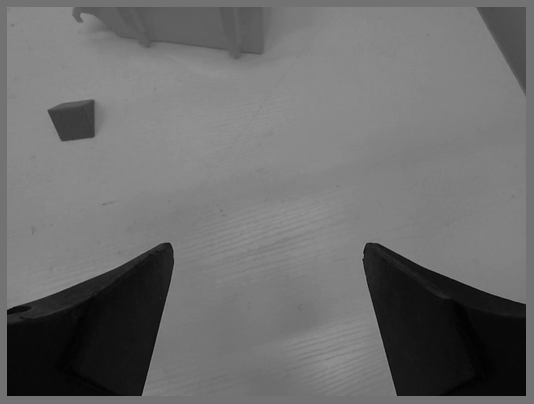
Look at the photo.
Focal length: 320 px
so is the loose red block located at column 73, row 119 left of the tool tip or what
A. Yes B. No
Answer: A
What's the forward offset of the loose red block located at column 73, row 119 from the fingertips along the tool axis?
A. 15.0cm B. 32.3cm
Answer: A
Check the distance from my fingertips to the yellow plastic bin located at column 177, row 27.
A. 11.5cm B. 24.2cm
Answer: B
